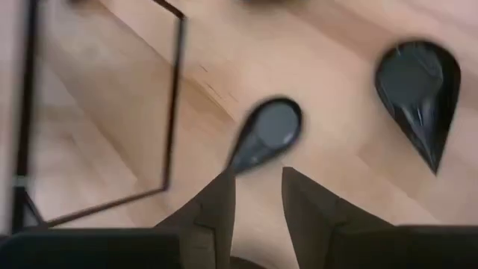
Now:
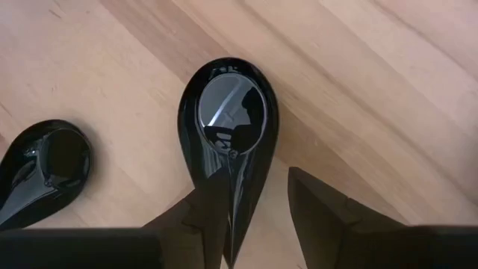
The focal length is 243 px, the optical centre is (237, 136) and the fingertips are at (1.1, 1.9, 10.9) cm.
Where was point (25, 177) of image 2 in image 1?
[251, 142]
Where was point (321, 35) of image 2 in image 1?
out of view
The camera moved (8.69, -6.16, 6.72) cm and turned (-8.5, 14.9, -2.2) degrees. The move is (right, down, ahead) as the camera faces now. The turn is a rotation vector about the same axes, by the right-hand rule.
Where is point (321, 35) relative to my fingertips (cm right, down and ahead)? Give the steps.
In image 1: out of view, so can't triangulate
Estimated depth ≈ 11.8 cm
Right of the camera = (x - centre x) · depth / focal length = (321 - 237) · 11.8 / 243 = 4.1 cm
Down from the camera = (y - centre y) · depth / focal length = (35 - 136) · 11.8 / 243 = -4.9 cm
From the fingertips = (right, down, depth) - fingertips = (4.1, -4.9, 11.8) - (1.1, 1.9, 10.9) = (3.0, -6.8, 0.9) cm
Is that point where the fingertips would close? no
